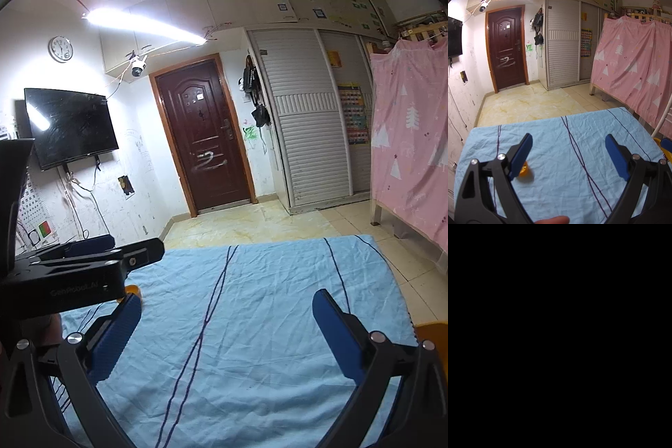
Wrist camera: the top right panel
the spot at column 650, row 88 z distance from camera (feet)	3
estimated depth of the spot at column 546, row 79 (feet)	7
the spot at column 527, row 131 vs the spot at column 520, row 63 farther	spot at column 520, row 63
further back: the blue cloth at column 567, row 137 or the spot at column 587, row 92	spot at column 587, row 92
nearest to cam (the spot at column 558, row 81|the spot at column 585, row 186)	spot at column 585, row 186
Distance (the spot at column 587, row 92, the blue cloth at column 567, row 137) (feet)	6
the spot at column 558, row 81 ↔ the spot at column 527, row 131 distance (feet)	7
